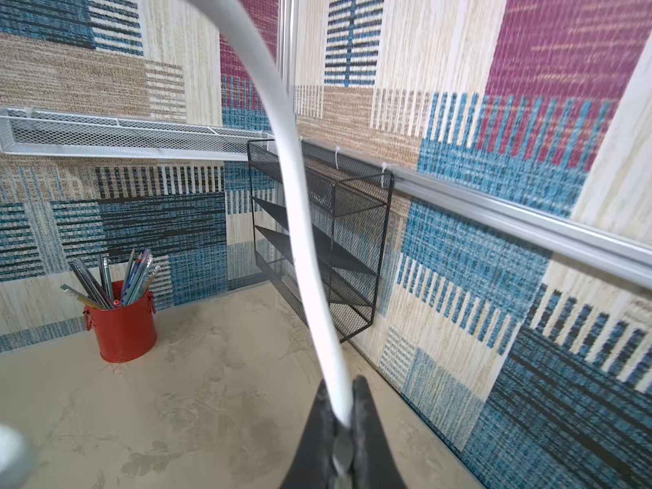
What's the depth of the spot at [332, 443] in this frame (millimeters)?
70 mm
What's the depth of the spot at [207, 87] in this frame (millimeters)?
622 mm
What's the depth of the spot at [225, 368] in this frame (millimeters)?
556 mm
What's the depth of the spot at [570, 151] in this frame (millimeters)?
280 mm
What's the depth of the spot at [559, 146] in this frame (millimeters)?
287 mm
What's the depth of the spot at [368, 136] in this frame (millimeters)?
516 mm
